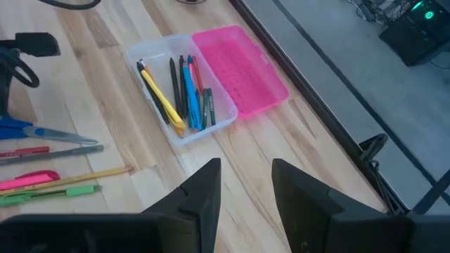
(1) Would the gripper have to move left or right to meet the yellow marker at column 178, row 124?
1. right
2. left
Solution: 2.
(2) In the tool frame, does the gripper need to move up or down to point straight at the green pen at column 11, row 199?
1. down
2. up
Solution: 1.
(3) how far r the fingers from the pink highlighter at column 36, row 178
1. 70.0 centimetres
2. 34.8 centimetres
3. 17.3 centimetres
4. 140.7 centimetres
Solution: 2.
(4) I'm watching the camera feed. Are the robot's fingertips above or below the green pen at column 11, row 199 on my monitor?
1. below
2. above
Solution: 2.
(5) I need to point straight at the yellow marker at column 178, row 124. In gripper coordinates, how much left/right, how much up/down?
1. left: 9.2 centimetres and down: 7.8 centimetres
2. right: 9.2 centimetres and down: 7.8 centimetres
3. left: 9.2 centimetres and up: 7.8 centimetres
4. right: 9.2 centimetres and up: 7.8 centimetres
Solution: 1.
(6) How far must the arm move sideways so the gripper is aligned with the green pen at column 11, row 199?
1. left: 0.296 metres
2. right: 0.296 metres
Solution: 1.
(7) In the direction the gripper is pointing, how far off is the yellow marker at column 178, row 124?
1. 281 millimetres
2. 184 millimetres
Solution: 1.
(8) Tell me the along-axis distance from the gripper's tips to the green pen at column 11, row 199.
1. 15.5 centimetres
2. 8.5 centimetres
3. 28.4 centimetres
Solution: 1.
